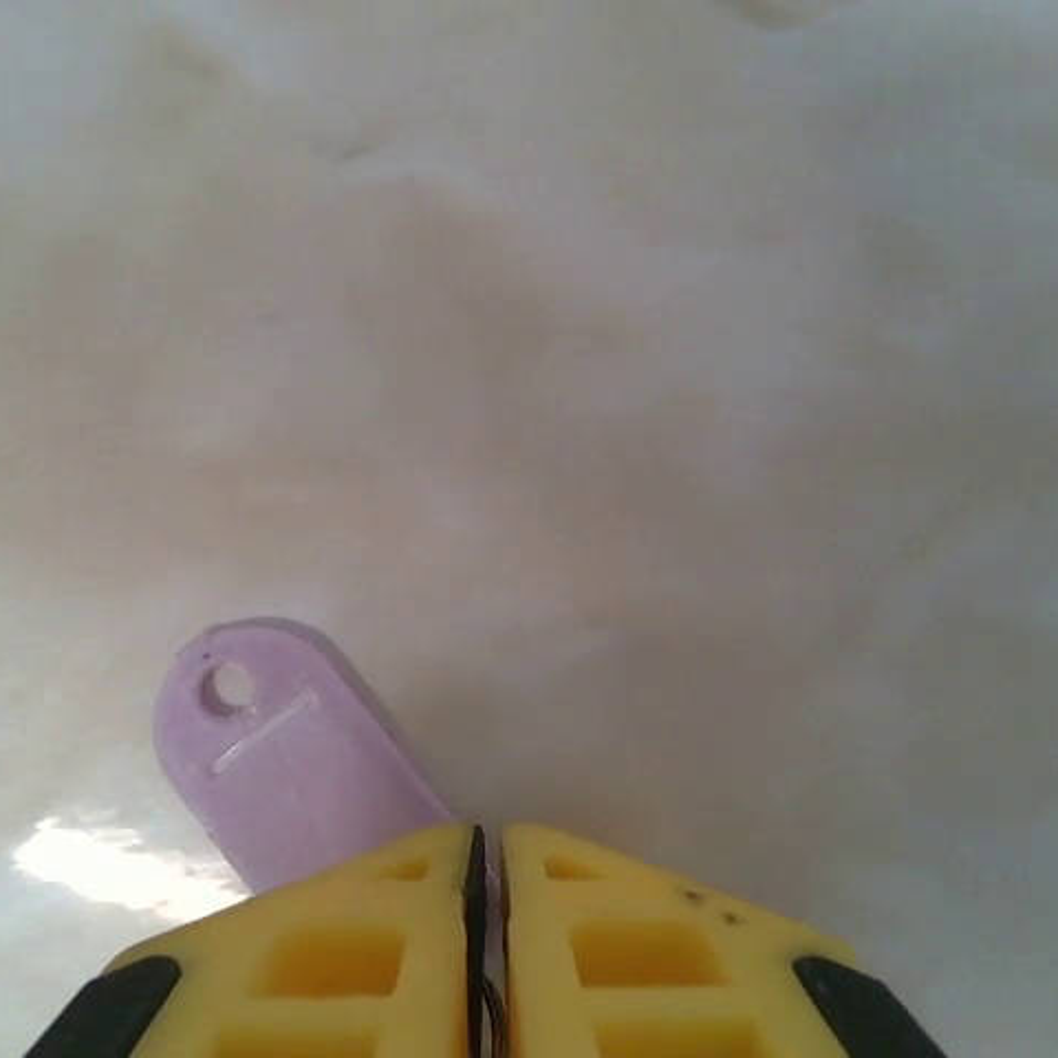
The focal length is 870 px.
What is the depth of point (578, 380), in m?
0.097
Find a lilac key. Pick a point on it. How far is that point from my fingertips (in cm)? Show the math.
Where the fingertips would meet: pixel (491, 865), depth ≈ 9.3 cm
Lilac key: pixel (292, 765), depth ≈ 9.8 cm
Ahead = object depth - fingertip depth = 9.8 - 9.3 = 0.5 cm
Right of the fingertips ≈ -2.3 cm
Down from the fingertips ≈ -1.0 cm
Total distance = √(ahead² + right² + down²) = √(0.5² + (-2.3)² + (-1.0)²) = 2.6 cm
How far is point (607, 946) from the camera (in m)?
0.071
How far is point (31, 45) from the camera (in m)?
0.100
